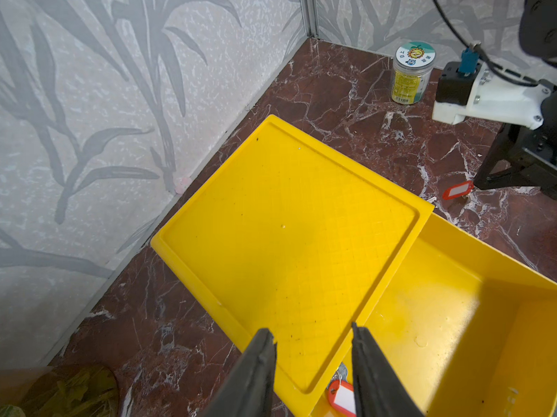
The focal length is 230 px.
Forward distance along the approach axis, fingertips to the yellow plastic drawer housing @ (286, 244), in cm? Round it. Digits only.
11
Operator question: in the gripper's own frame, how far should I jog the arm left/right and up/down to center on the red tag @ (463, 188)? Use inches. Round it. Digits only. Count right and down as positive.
[+11, +3]
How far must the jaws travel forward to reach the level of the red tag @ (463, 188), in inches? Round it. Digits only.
13
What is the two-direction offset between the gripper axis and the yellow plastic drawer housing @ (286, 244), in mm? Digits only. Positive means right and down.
[-23, +36]
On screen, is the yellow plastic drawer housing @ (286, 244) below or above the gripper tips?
above
